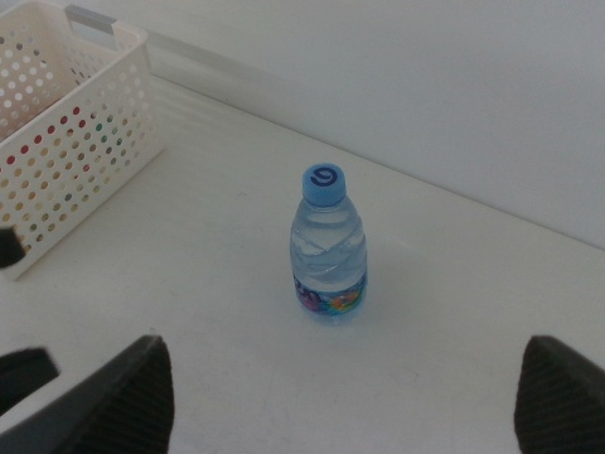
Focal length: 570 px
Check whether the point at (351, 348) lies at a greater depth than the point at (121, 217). no
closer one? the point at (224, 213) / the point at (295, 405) point at (295, 405)
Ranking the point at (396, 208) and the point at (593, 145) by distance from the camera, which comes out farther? point at (396, 208)
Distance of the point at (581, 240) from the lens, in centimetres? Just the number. 57.4
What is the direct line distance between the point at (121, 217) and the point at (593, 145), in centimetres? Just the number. 47.0
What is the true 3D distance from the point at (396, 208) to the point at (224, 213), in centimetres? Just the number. 18.5
